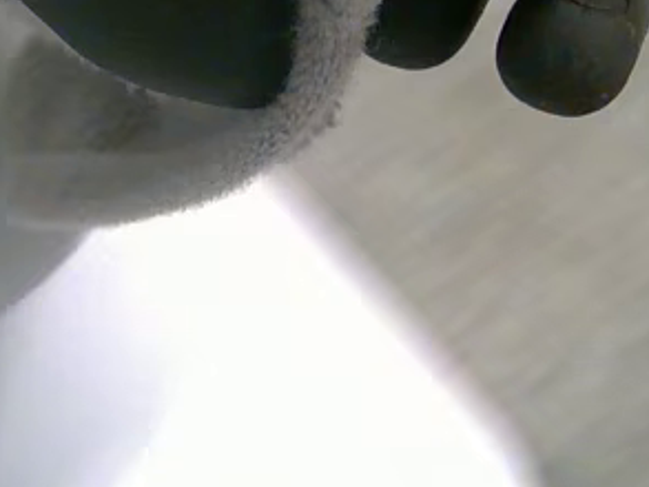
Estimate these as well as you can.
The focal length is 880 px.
Q: Give me the range from the camera to the spot at (373, 443). Round it. Don't use digits.
A: fifty-three centimetres
Q: So how far away from us is the spot at (368, 446) in this picture? Round it. Don't use digits.
A: fifty-three centimetres
Q: Which is farther out, the spot at (320, 415) or the spot at (444, 260)?
A: the spot at (444, 260)
